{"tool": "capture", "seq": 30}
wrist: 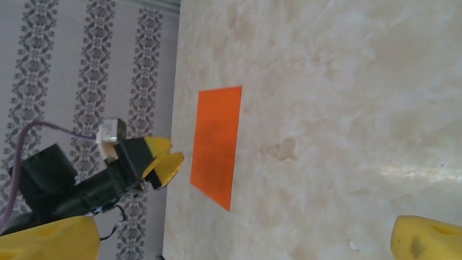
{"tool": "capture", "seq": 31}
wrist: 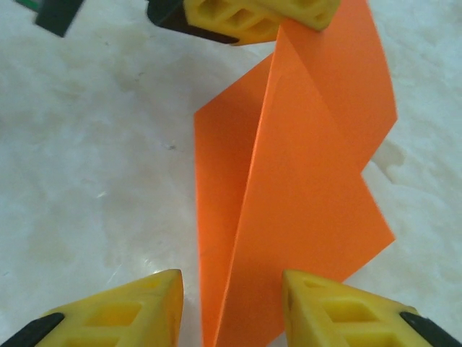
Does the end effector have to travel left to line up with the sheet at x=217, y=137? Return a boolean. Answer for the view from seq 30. true
